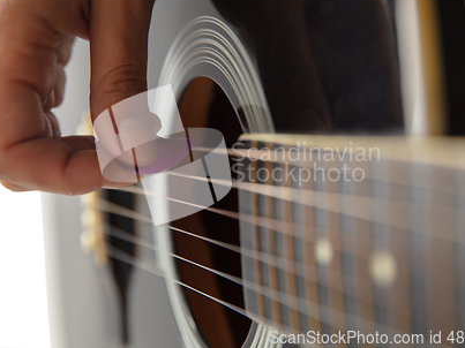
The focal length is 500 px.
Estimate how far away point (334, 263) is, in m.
0.11
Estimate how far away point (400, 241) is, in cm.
9.6
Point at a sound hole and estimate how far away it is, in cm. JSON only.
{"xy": [211, 227], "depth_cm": 16.8}
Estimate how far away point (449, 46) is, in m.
0.10
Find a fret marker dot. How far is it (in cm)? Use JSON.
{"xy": [383, 269], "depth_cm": 10.0}
